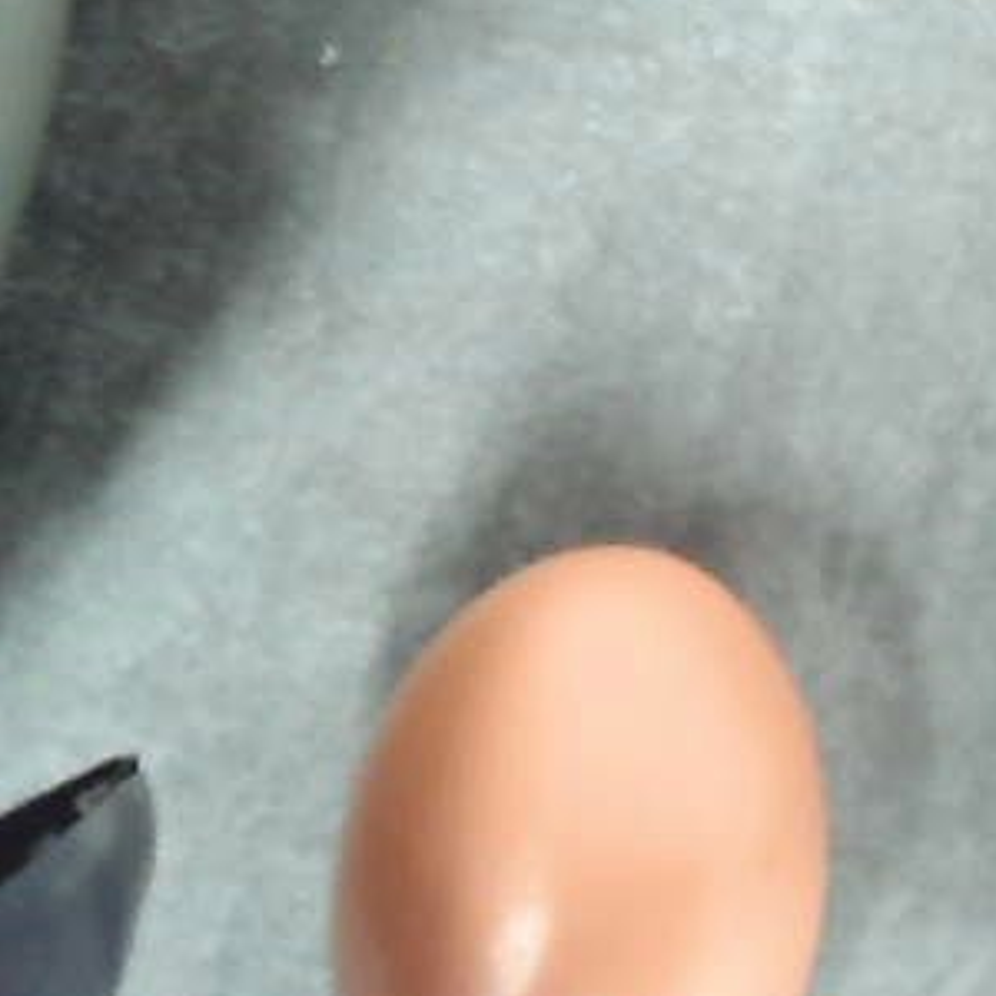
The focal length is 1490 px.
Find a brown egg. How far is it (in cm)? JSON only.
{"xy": [585, 831], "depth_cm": 12.1}
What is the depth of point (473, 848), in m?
0.123
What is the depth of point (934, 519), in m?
0.157
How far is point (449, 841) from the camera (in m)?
0.123
